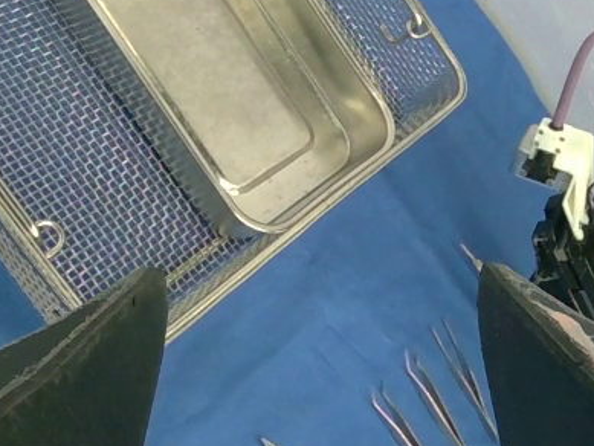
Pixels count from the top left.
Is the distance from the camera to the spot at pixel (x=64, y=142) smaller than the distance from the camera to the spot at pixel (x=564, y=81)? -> Yes.
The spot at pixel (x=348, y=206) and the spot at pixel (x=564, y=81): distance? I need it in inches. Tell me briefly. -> About 13.2 inches, straight-line.
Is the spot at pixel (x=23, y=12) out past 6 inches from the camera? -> Yes.
